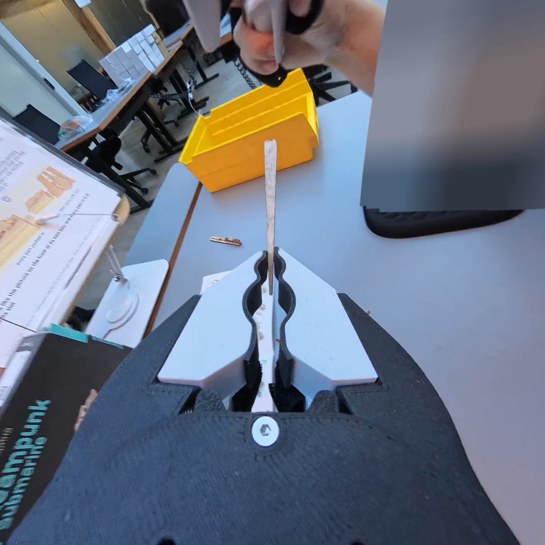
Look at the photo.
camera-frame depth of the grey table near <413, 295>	10.9 inches
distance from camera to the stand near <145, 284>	18.9 inches
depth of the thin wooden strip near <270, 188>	5.8 inches
